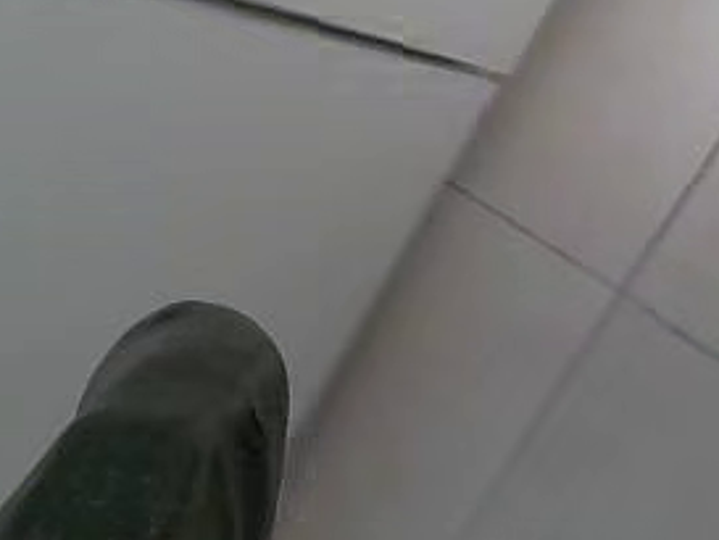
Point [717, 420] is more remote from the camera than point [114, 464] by 53.4 centimetres.
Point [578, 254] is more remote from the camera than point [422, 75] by 15.8 centimetres.
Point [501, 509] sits 66.8 centimetres from the camera.
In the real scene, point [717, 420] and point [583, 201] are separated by 15.1 centimetres, point to point.
